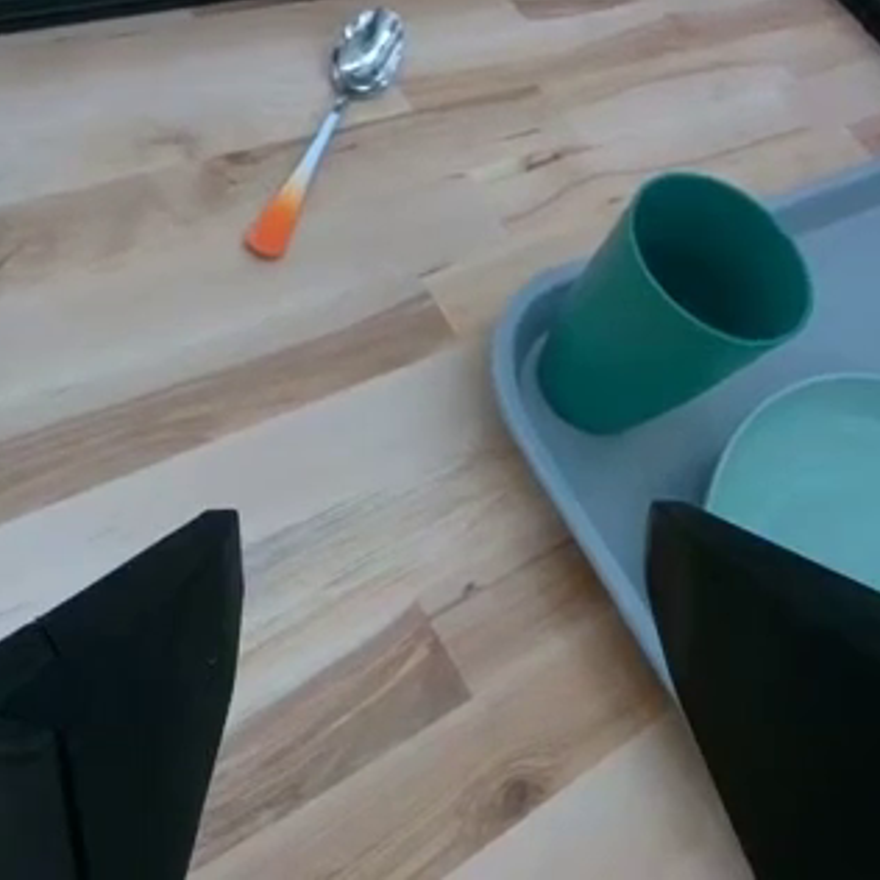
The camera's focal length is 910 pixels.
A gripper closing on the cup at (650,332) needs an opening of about 7.2 centimetres.
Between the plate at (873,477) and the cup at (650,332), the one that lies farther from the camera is the plate.
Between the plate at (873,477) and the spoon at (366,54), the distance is 32.9 centimetres.
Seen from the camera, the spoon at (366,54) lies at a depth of 46.6 centimetres.
